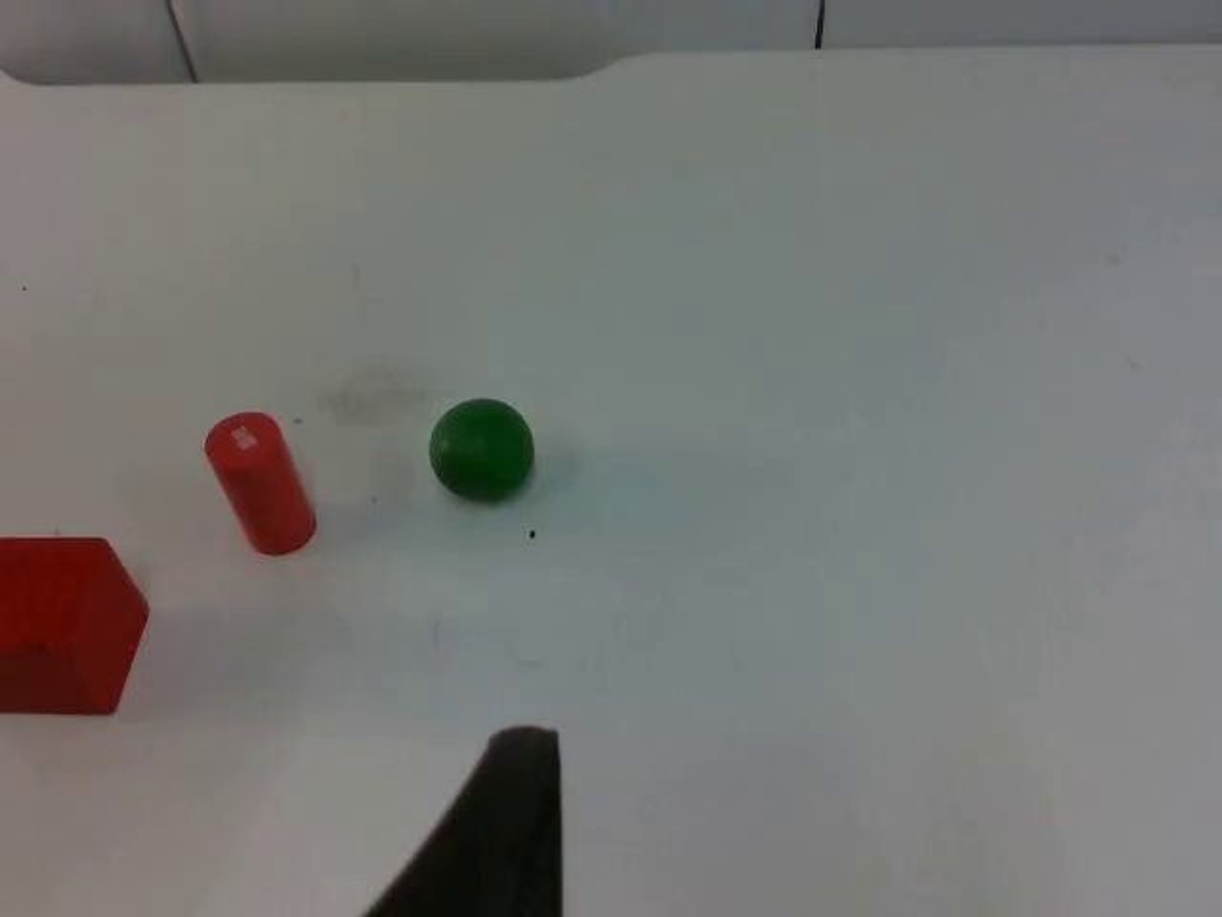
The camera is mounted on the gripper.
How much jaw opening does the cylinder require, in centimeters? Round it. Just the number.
3

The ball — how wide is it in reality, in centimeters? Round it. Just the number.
4

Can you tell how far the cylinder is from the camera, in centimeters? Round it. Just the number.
45

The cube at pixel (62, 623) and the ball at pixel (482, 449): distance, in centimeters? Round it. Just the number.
17

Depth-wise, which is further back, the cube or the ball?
ball

